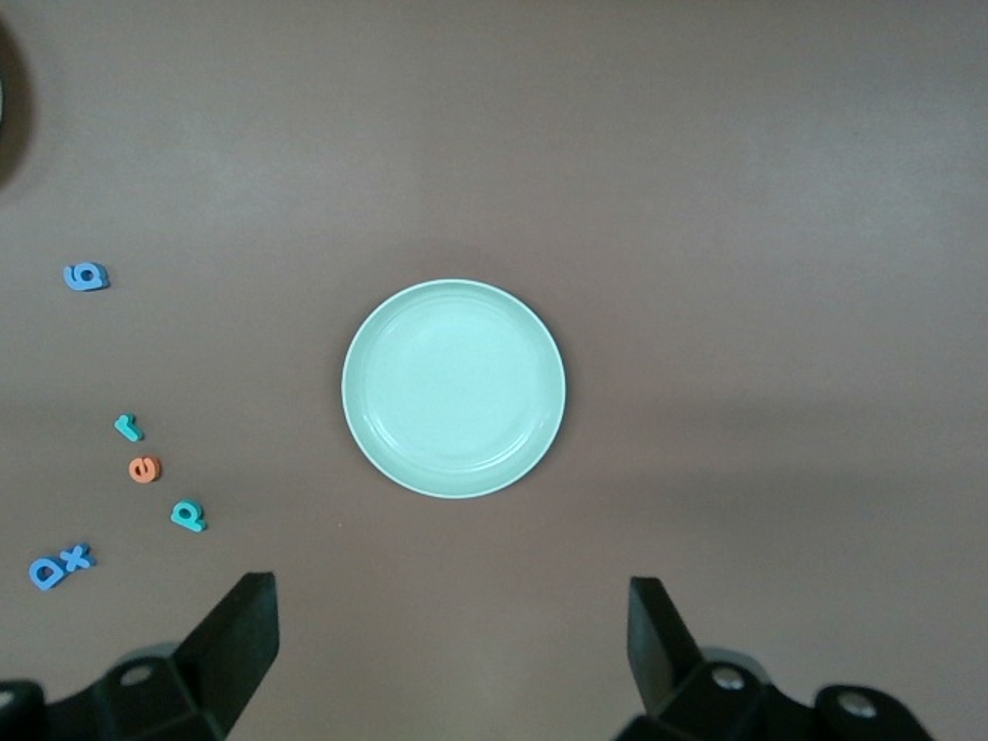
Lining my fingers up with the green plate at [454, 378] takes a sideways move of 2.5 cm to the left.
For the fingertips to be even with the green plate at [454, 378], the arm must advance 39.0 cm.
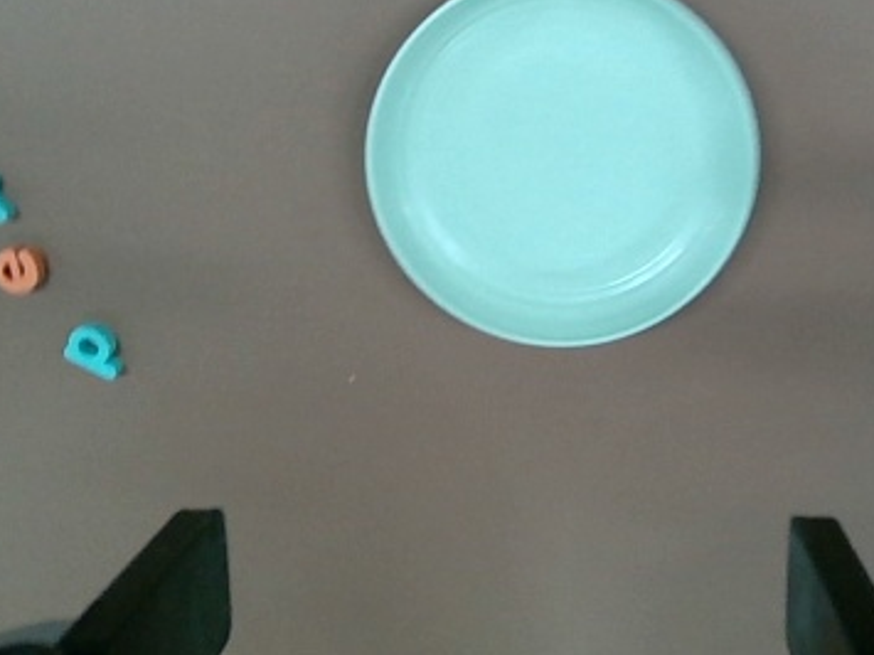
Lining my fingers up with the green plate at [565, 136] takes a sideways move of 0.6 cm to the right.
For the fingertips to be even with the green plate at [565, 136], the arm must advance 34.6 cm.
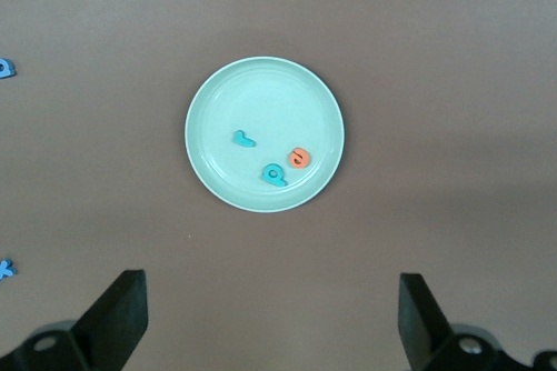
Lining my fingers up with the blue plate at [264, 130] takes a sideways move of 3.9 cm to the left.
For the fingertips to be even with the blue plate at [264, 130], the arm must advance 39.7 cm.
